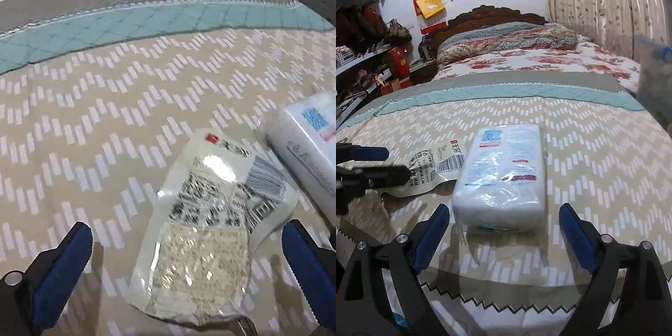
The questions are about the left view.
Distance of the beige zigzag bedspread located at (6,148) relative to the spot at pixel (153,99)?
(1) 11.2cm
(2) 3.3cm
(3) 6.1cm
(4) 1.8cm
1
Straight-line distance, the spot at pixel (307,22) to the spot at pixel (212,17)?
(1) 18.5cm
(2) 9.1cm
1
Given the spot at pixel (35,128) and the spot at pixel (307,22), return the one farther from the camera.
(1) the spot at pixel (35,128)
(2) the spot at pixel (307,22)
2
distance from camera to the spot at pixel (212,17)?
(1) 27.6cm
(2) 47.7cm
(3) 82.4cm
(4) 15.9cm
1
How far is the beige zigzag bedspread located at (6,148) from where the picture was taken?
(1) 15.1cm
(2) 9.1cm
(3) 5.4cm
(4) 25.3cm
1
